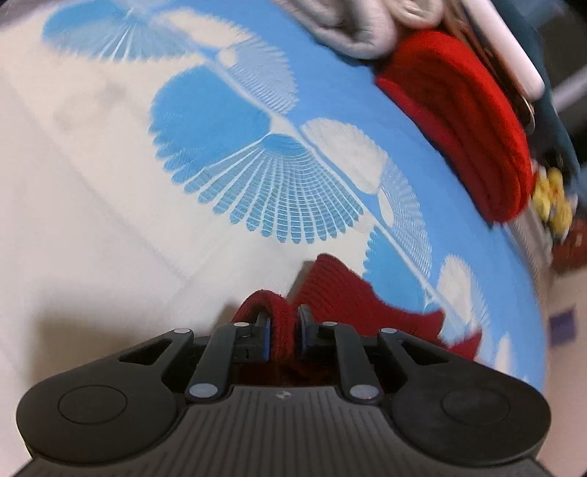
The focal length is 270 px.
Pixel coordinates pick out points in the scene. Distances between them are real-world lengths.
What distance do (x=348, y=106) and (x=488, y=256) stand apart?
1.755 ft

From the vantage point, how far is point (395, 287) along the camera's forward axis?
31.6 cm

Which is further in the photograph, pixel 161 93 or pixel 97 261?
pixel 161 93

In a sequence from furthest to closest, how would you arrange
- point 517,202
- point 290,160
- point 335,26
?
1. point 517,202
2. point 335,26
3. point 290,160

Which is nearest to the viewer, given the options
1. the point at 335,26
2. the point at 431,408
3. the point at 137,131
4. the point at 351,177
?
the point at 431,408

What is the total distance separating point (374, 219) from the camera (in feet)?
1.107

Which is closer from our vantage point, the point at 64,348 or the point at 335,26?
the point at 64,348

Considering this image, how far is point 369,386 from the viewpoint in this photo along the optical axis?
6.2cm

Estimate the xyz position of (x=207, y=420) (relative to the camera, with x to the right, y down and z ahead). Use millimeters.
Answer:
(-17, 38, 49)

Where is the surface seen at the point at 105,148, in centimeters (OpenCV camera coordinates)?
(-15.3, -8.2, 18.6)

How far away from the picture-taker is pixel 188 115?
0.792ft

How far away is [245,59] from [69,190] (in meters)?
0.298

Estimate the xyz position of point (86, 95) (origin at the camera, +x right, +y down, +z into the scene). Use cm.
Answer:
(-19.6, -14.8, 18.6)

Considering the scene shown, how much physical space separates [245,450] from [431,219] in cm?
48.8

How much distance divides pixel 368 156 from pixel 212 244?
0.287 metres

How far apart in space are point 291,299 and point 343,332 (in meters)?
0.132

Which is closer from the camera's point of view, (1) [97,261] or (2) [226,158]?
(1) [97,261]

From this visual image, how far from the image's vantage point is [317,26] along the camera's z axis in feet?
1.534

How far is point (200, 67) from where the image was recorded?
274 mm

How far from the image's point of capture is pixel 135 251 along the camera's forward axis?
0.178m

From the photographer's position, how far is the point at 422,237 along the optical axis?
0.397 meters

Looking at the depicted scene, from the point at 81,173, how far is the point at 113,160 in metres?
0.030

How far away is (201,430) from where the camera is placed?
4.6 centimetres
